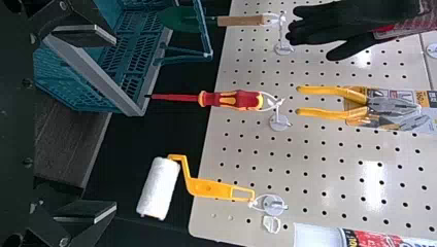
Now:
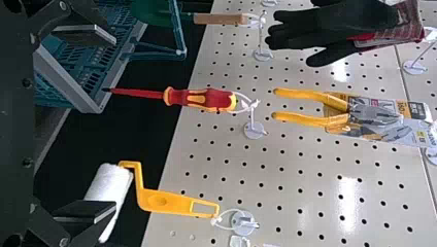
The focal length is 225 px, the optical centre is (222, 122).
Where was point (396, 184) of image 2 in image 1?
[415, 167]
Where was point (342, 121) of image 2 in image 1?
[361, 114]
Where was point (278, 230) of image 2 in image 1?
[305, 210]
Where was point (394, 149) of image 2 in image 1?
[414, 134]
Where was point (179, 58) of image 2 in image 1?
[206, 59]
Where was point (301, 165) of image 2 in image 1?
[324, 152]
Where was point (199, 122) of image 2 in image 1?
[228, 118]
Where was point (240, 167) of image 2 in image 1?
[268, 156]
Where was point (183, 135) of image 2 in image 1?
[215, 130]
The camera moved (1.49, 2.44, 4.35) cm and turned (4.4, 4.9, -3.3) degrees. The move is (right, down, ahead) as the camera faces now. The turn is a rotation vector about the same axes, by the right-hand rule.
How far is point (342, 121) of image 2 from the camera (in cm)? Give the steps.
Match in image 1: (361, 114)
Lens distortion: small
Corrected for the turn = (361, 114) rotated by (-4.4, -4.9, 3.3) degrees = (336, 138)
Shift in y = 138 - 121 = 17 px
Pixels from centre = 138 - 122 = 16 px
Depth = (focal length * move down - pixels from centre * move ahead) / shift = (225 * 2.44 - 16 * 4.35) / 17 = (549 - 69.6) / 17 = 479.4 / 17 = 28.2 cm
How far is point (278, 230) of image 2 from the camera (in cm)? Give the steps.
Match in image 1: (305, 210)
Lens distortion: small
Corrected for the turn = (305, 210) rotated by (-4.4, -4.9, 3.3) degrees = (281, 232)
Shift in x = 281 - 278 = 3 px, too small to triangulate
Estimated depth: about 31.5 cm
